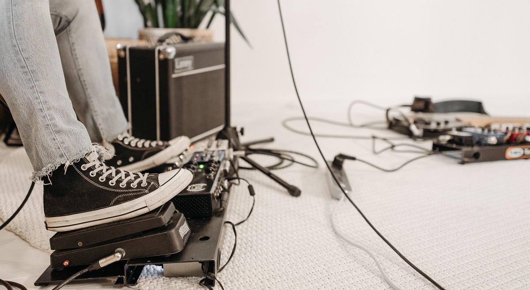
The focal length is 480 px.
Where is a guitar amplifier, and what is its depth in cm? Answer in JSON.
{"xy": [172, 90], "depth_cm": 151.3}
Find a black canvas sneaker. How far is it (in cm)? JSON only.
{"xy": [105, 193], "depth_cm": 94.5}
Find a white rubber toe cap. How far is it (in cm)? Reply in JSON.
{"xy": [176, 175], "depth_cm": 99.2}
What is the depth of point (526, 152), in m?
1.614
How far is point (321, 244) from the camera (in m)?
1.094
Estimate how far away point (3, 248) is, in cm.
107.3
